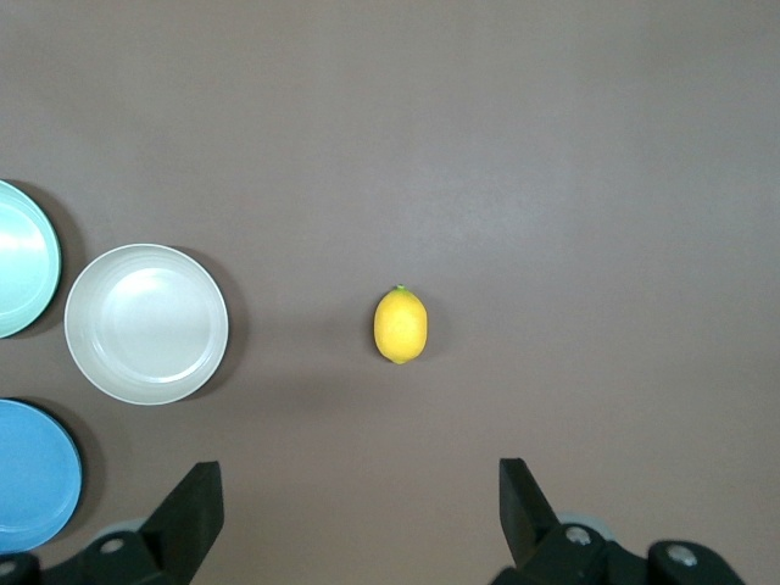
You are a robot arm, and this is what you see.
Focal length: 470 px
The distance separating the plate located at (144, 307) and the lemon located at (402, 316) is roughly 324 mm.
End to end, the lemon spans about 92 mm.
